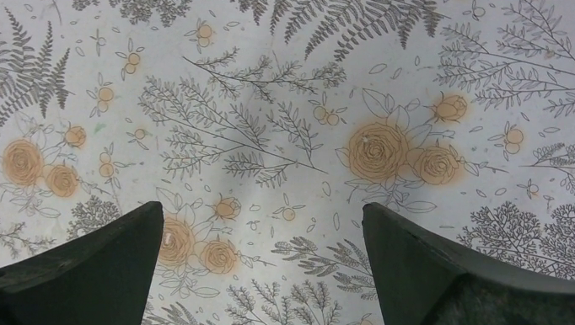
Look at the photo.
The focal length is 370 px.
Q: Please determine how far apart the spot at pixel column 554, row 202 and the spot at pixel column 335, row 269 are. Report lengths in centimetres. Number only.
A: 15.1
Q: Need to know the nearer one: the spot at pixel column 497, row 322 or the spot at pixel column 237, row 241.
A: spot at pixel column 497, row 322
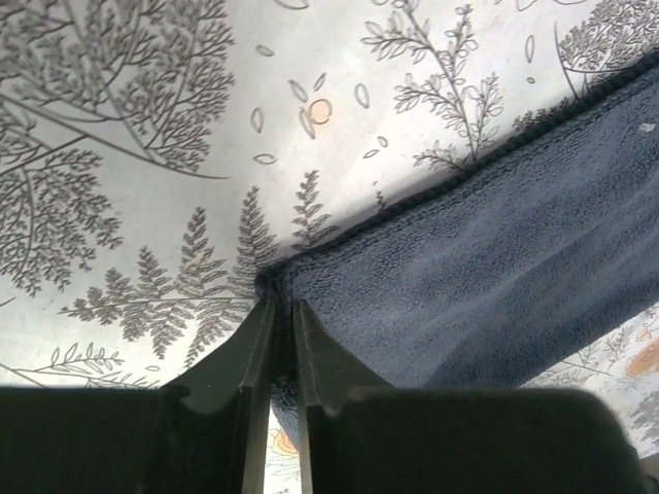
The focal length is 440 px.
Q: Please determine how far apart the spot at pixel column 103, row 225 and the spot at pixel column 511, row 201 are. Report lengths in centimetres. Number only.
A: 14.4
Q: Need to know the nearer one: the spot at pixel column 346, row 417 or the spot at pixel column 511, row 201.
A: spot at pixel column 346, row 417
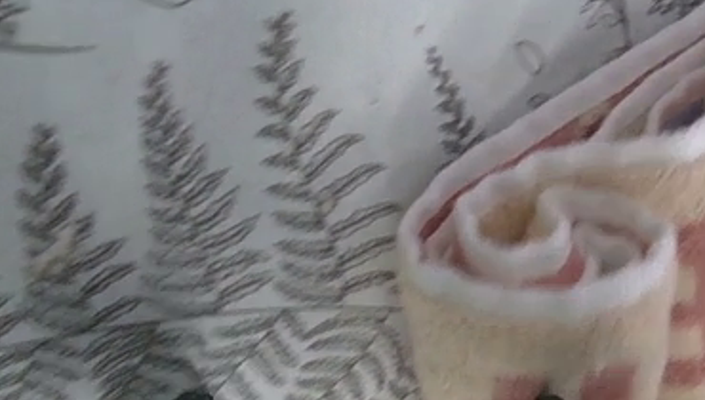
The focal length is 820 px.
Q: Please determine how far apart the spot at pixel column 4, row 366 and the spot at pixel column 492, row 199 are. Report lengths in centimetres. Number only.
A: 8.4
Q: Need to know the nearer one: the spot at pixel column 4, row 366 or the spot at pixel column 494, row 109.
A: spot at pixel column 4, row 366
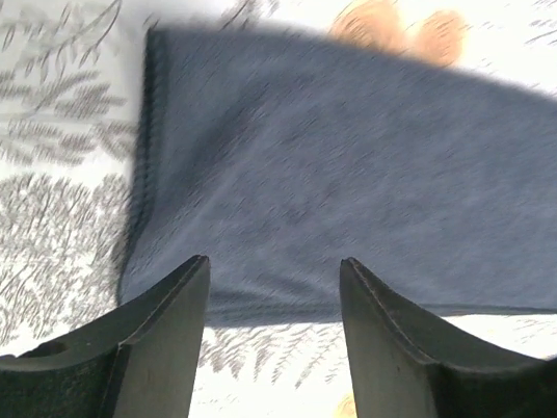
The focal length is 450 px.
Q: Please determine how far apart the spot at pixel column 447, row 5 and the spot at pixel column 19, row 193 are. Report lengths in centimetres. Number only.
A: 20.7
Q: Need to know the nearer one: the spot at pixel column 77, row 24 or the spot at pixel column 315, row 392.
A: spot at pixel column 77, row 24
